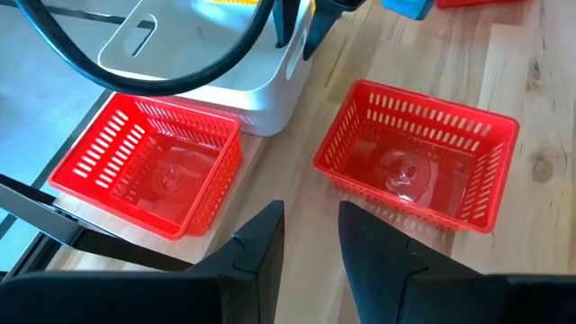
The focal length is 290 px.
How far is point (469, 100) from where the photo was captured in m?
0.335

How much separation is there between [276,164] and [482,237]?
220 millimetres

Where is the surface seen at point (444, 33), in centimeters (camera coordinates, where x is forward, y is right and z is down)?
(38.8, 20.7, -17.6)

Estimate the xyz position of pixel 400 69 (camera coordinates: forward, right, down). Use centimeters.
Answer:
(37.2, 14.1, -12.2)

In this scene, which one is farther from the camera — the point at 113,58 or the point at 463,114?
the point at 113,58

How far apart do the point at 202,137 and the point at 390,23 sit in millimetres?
307

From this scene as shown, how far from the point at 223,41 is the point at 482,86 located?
35.3 cm

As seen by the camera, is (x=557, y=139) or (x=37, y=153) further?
(x=37, y=153)

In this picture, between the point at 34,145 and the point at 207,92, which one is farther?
the point at 34,145

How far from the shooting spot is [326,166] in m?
0.289

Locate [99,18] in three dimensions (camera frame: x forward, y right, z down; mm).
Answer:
(1968, -1303, -1000)

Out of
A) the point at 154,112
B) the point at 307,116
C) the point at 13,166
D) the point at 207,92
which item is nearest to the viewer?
the point at 207,92

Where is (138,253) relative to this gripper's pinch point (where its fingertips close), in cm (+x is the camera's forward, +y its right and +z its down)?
(8.5, -11.2, 4.0)

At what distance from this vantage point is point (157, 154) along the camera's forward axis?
13.40 inches

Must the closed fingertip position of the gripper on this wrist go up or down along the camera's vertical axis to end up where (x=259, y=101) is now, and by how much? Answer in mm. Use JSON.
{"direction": "up", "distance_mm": 74}

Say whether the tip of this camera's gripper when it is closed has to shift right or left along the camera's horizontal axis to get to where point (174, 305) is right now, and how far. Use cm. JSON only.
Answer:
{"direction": "left", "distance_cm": 2.4}

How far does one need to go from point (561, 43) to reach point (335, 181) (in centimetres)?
33.7

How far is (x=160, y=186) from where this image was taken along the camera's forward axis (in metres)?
0.322

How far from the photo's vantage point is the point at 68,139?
1.543 metres

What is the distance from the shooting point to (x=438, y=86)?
350mm

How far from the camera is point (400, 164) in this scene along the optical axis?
0.314 m

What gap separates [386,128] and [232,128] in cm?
17.6

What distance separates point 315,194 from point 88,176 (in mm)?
229

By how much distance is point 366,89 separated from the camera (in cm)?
30.7

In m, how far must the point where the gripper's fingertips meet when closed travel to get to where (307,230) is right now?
0.198

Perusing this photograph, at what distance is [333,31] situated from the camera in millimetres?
427

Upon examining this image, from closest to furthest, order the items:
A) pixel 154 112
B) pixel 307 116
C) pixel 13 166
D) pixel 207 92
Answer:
pixel 207 92 < pixel 154 112 < pixel 307 116 < pixel 13 166
